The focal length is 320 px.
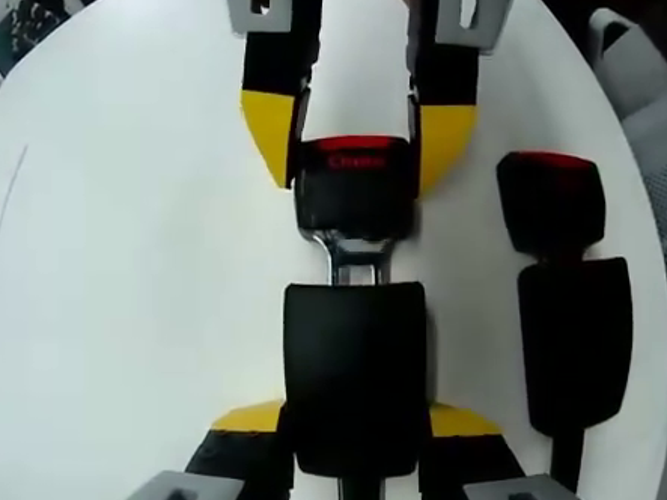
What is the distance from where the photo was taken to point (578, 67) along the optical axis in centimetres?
16.5

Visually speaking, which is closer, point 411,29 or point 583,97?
point 411,29

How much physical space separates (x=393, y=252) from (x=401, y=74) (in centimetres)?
11.3

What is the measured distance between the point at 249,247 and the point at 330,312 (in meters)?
0.062

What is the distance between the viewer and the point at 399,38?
0.182m

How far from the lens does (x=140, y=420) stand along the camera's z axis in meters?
0.129

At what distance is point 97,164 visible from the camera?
0.594 feet

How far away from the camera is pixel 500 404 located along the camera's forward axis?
11.5 centimetres

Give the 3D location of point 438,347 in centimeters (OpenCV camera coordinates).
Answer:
(4.5, 4.2, 12.7)

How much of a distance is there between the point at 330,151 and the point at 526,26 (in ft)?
0.735

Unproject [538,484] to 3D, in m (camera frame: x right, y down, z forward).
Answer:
(0.044, 0.052, 0.045)

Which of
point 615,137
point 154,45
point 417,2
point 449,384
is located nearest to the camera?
point 417,2

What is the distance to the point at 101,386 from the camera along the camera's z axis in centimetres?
13.6

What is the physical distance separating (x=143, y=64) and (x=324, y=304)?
0.268 metres

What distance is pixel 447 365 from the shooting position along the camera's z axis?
124mm

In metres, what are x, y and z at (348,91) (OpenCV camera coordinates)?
(0.008, -0.093, 0.170)

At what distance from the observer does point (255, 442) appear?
2.87 inches

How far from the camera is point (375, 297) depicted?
0.106m

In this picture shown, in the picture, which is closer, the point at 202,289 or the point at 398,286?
the point at 398,286

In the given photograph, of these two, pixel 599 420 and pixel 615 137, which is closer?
pixel 599 420

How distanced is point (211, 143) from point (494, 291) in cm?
17.0

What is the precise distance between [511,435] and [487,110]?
0.173m

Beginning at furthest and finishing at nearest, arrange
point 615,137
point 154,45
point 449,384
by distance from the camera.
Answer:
point 154,45 → point 615,137 → point 449,384
